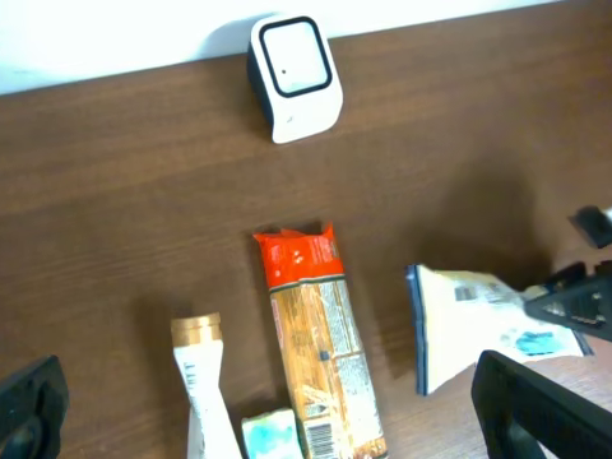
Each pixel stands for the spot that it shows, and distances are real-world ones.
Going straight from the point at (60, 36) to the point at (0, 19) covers 56 mm.
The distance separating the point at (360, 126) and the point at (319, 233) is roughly 162 mm.
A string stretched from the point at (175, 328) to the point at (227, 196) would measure 170 mm.
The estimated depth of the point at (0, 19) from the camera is 378 mm.
